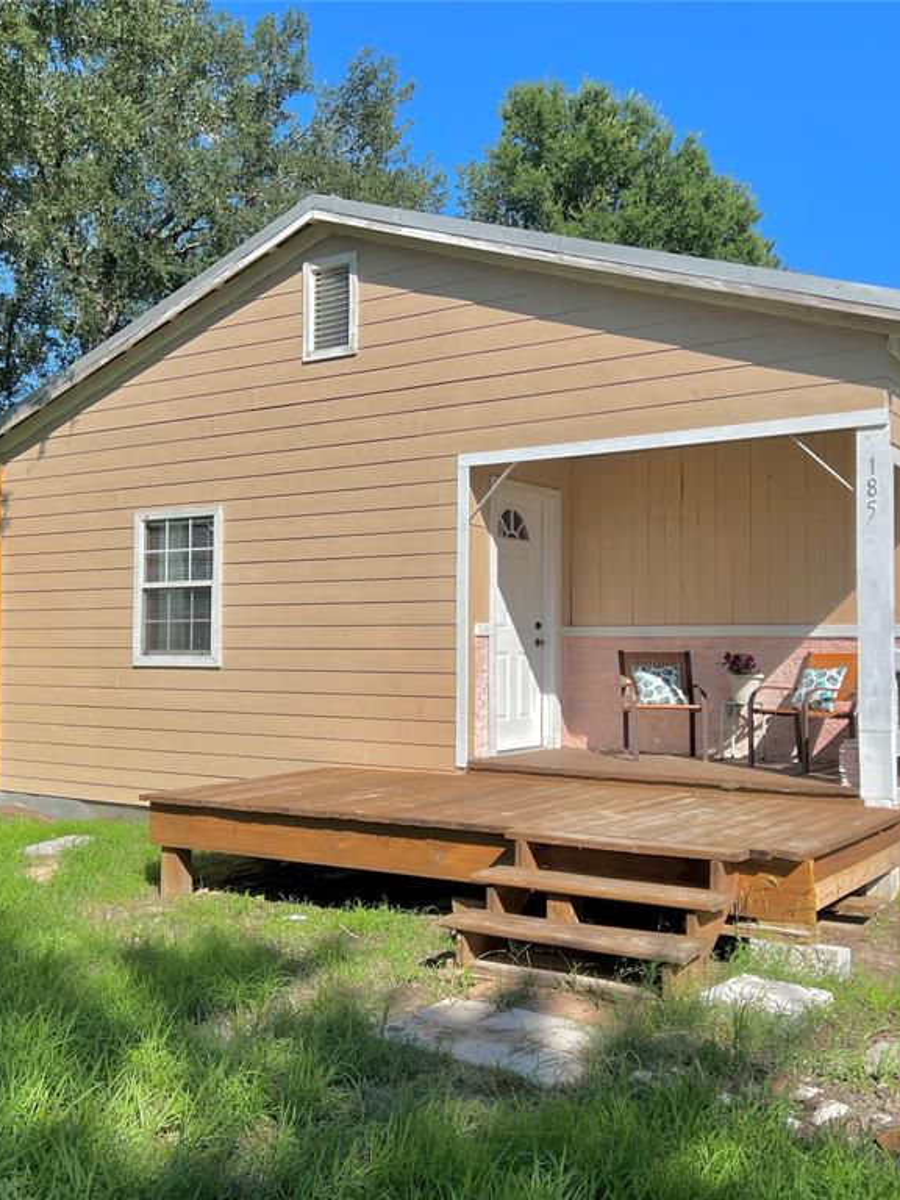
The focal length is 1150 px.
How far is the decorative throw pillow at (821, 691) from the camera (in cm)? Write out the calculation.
Opposite edges: (791, 700), (842, 700)
Physical size ≈ 31.4 cm
Size in the image = 842 - 791 = 51 px
Depth = focal length · physical size / size in the image = 1150 · 31.4 / 51 = 708.0 cm
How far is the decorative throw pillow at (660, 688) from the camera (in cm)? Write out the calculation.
Opposite edges: (637, 695), (686, 695)
Physical size ≈ 34.1 cm
Size in the image = 686 - 637 = 49 px
Depth = focal length · physical size / size in the image = 1150 · 34.1 / 49 = 800.3 cm
